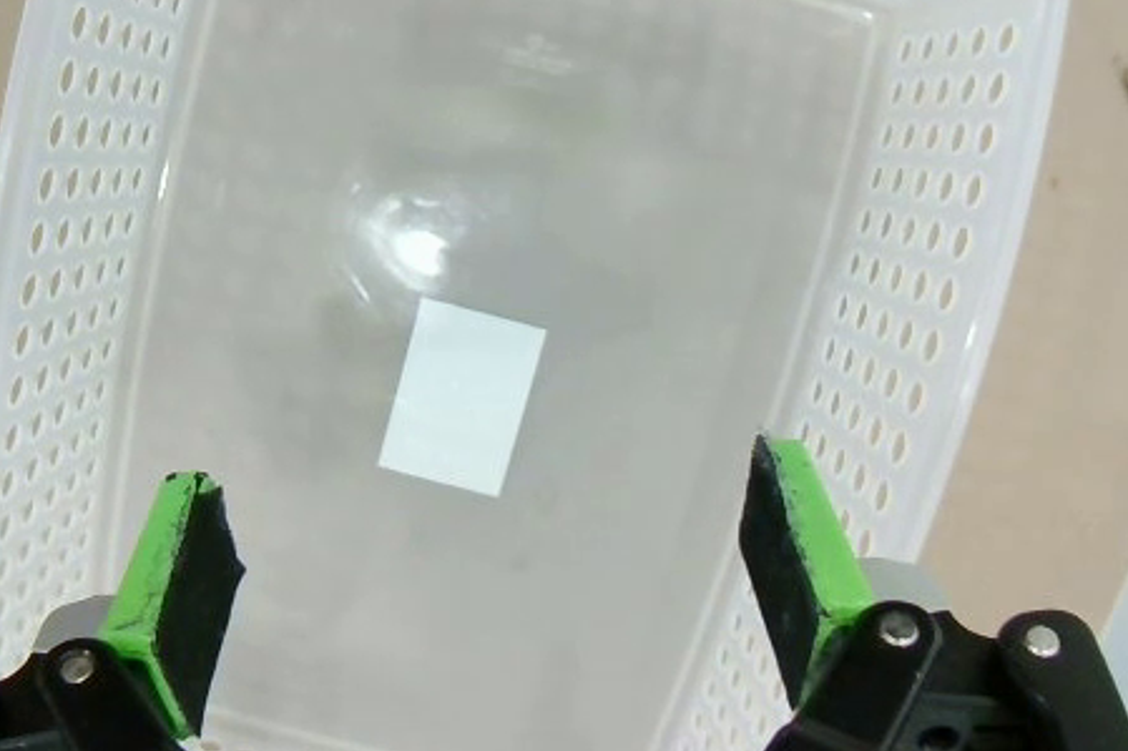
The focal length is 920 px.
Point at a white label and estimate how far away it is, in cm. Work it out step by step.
Position in the image: (463, 398)
Endpoints: (438, 484), (484, 314)
Span in the image = √((484 - 438)² + (484 - 314)²) = 176 px
Real span ≈ 5.1 cm
Distance from the camera = focal length × real span / span in the image = 920 × 5.1 / 176 = 26.7 cm
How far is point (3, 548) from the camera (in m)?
0.20
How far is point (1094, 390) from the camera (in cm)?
25.4
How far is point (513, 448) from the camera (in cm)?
25.6
